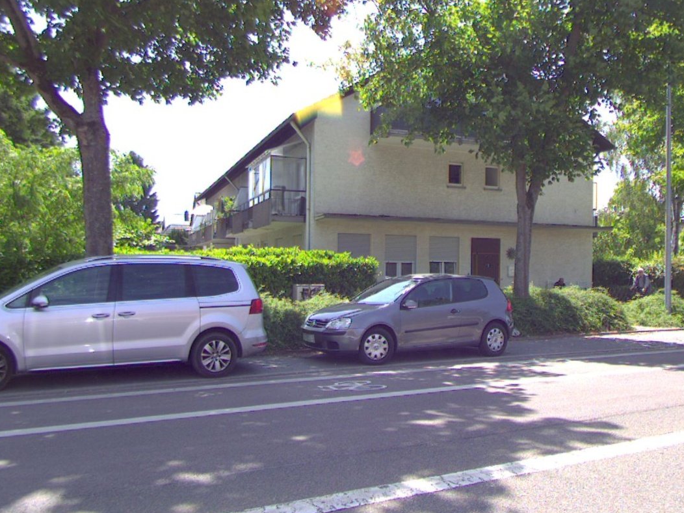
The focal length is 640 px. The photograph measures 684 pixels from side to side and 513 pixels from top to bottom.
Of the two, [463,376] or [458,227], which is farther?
[458,227]

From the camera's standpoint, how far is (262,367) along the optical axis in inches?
390

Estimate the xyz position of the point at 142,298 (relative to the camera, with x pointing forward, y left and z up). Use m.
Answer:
(9.02, 2.75, -0.56)

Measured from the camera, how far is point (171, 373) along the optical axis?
9.19 meters

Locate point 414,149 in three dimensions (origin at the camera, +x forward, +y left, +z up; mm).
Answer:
(23653, -2695, 3827)

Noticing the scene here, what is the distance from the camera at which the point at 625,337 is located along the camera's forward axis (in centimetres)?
1422

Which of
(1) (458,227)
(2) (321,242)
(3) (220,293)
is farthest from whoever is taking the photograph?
(1) (458,227)

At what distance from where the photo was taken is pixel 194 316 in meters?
9.28

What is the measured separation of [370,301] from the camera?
10871 mm

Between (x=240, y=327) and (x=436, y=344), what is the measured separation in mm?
4582

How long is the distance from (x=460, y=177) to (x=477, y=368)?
1557cm

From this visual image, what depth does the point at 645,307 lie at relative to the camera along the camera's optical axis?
18.6 m

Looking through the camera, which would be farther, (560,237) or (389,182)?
(560,237)

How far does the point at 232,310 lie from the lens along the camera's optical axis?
31.2ft

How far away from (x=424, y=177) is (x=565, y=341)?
11.4 m

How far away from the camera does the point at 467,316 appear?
11.6 meters

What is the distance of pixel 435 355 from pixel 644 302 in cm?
1045

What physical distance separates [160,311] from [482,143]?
9.67 meters

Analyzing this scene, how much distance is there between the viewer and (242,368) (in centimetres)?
971

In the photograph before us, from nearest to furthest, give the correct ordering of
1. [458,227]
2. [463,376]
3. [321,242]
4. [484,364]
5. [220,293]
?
1. [463,376]
2. [220,293]
3. [484,364]
4. [321,242]
5. [458,227]

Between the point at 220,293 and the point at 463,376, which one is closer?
the point at 463,376

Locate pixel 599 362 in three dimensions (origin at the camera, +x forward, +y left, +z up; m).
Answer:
(10.16, -4.18, -1.65)

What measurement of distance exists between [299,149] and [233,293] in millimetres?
14769
